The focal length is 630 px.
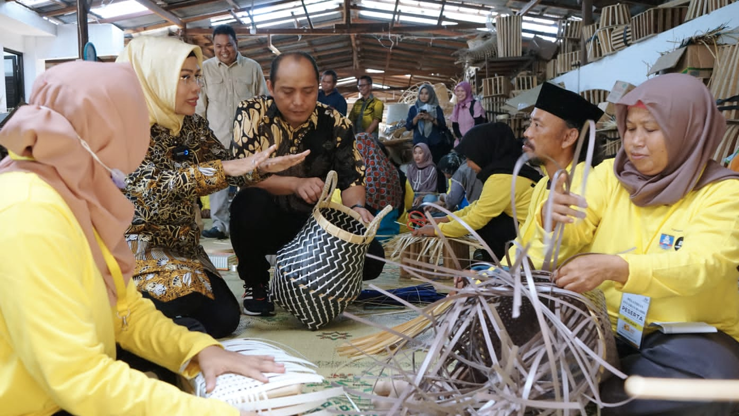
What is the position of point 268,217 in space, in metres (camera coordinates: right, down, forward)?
(-0.41, 0.04, 2.55)

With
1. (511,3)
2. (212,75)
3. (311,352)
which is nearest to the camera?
(311,352)

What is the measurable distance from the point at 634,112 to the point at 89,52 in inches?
130

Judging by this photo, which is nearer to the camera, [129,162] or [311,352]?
[129,162]

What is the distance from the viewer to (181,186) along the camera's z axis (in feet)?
6.78

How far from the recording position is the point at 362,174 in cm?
260

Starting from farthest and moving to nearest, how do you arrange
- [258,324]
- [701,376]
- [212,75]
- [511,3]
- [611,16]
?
[511,3]
[611,16]
[212,75]
[258,324]
[701,376]

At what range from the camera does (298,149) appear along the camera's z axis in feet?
8.45

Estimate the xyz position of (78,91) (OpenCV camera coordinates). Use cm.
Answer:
(-47, -19, 102)

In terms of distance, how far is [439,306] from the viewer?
5.03 feet

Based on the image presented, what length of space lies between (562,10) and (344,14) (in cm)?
400

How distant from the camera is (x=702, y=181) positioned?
152cm

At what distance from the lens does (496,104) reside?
923 centimetres

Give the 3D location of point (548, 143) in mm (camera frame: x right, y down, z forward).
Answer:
(624, -224, 2213)

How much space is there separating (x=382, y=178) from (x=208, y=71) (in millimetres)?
1802

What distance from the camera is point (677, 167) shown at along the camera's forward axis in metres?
1.54

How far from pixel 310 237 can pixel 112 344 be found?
1.08m

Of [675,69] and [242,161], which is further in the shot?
[675,69]

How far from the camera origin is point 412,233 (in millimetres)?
3580

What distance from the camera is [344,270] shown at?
221cm

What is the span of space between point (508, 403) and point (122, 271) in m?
0.78

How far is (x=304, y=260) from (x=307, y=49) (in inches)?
438
